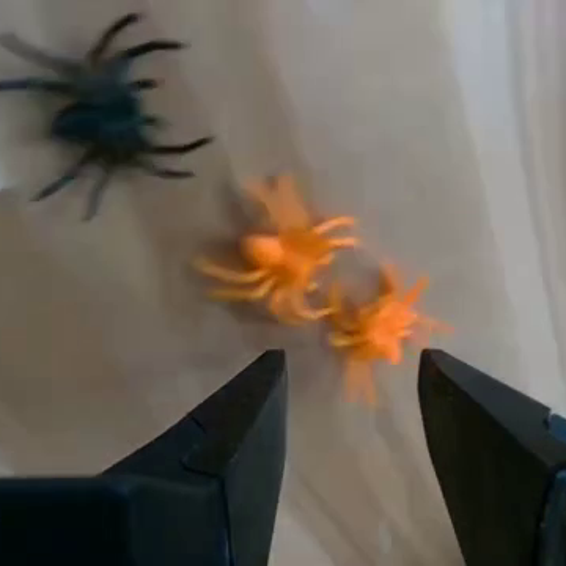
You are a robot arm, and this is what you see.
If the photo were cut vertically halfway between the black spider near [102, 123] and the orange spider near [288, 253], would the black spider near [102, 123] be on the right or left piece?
left
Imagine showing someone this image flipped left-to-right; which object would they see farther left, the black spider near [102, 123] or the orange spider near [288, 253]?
the orange spider
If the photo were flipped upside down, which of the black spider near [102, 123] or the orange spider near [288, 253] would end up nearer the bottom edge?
the black spider
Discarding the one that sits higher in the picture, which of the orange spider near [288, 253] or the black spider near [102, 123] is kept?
the orange spider
